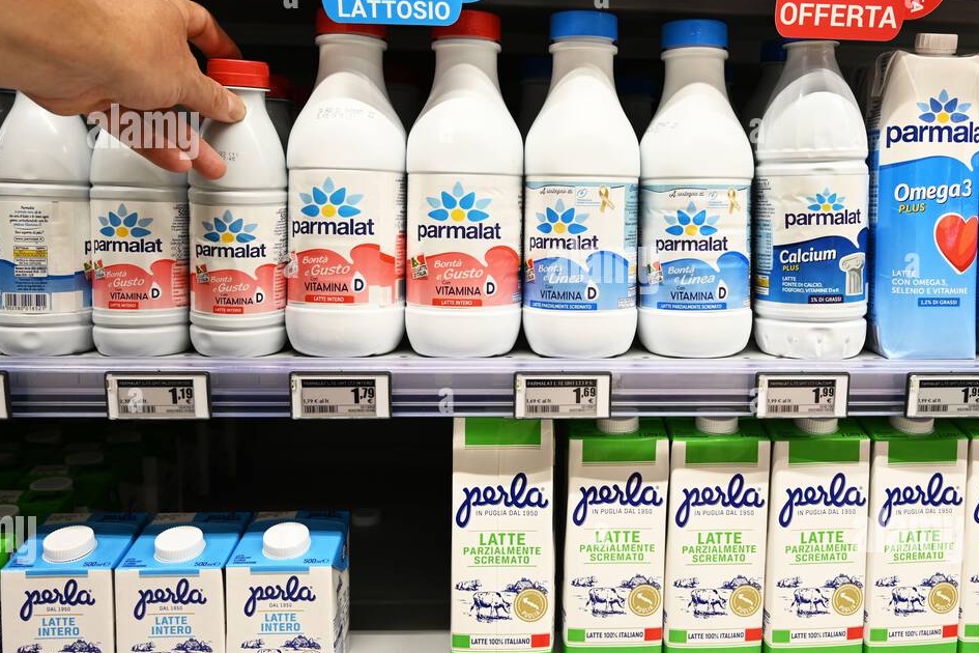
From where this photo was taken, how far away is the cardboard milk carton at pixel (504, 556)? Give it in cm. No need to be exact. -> Approximately 70 cm
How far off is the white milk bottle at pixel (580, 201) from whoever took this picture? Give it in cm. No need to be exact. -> Approximately 68 cm
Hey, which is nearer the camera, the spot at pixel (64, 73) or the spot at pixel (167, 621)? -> The spot at pixel (64, 73)
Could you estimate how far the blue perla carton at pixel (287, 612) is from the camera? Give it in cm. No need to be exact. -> Approximately 68 cm
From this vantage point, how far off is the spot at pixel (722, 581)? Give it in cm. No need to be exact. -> Approximately 71 cm
